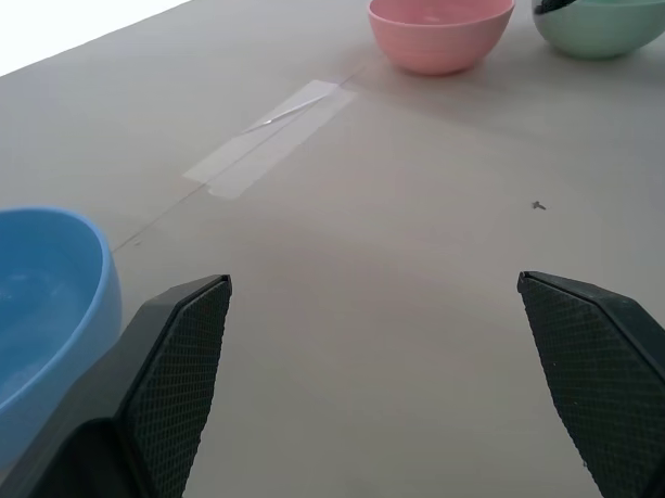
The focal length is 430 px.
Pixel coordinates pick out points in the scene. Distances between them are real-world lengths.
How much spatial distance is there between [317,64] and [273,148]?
0.531 ft

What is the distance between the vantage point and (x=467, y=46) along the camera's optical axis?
1.157ft

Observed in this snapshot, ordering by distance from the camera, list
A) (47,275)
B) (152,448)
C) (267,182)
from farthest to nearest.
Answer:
(267,182) > (47,275) > (152,448)

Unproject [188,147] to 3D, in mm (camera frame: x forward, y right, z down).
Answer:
(367, -124, -88)

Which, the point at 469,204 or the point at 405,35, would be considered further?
the point at 405,35

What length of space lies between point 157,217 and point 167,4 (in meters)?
0.547

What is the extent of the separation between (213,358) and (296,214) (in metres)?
0.203

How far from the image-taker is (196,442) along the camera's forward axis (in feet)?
0.254

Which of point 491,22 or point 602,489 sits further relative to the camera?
point 491,22

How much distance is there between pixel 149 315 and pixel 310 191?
23.5cm

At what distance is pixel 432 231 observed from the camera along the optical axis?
0.847 feet

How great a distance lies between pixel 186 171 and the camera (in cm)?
34.1

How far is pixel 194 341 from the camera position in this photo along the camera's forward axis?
0.257ft

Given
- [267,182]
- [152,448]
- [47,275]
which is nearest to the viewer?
[152,448]

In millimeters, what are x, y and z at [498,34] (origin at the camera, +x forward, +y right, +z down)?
(359, 141, -183)

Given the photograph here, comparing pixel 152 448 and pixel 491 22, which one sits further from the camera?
pixel 491 22

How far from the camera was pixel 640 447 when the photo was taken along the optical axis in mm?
63

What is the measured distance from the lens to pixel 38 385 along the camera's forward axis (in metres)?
0.144

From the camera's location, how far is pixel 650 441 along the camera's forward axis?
2.40 inches

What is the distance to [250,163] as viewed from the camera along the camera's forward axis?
1.112 ft

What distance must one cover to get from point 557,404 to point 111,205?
0.321 m

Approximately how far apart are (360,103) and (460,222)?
17.9cm

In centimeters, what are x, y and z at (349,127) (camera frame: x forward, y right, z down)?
(35.8, 1.5, -10.2)
